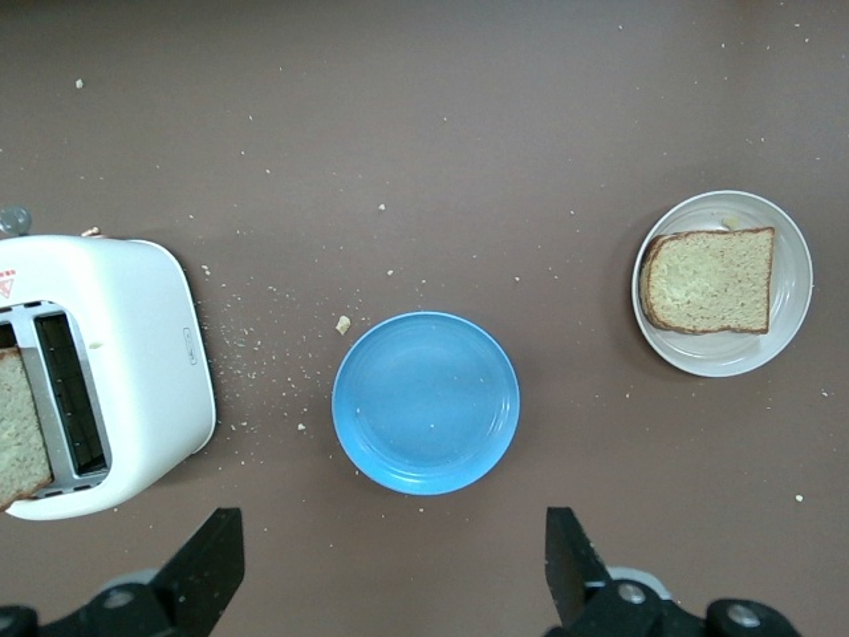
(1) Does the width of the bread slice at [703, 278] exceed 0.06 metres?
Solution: Yes.
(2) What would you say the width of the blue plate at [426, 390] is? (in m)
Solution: Maybe 0.197 metres.
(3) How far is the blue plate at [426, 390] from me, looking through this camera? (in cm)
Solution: The camera is 55.8 centimetres from the blue plate at [426, 390].
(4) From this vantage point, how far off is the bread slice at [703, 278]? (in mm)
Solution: It's 541 millimetres away.
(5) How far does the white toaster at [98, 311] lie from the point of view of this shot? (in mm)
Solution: I'd estimate 386 millimetres.
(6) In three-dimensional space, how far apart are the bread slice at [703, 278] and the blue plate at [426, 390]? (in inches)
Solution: I'd say 12.5 inches.
